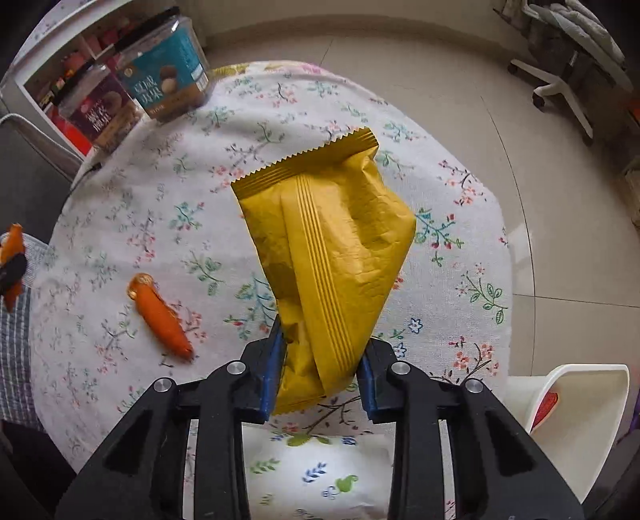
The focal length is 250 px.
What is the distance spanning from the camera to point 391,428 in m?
0.119

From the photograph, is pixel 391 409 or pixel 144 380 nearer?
pixel 391 409

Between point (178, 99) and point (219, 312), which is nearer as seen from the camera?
point (219, 312)

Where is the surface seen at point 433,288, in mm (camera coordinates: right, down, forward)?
(71, 17, 145)

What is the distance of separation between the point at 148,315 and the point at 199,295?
4.3cm

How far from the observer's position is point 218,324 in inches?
6.08

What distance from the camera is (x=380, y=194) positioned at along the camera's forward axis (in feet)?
0.309

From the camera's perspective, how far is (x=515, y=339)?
0.344 meters

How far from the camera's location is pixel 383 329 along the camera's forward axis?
0.141 meters

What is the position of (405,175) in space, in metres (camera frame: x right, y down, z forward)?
(0.065, -0.067, 0.174)

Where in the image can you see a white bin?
(580,420)

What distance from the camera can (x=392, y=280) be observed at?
0.089 metres

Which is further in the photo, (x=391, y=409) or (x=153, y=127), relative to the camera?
(x=153, y=127)

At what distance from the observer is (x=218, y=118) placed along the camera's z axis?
0.734 ft

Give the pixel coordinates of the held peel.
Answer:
[14,240]

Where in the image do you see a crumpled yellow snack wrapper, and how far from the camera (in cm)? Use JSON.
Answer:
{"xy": [328, 240], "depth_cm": 9.3}

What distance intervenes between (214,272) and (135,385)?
0.415ft

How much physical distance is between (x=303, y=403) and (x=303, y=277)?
55 millimetres

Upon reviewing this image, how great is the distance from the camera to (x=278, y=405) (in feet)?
0.310

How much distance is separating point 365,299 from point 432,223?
10.4cm
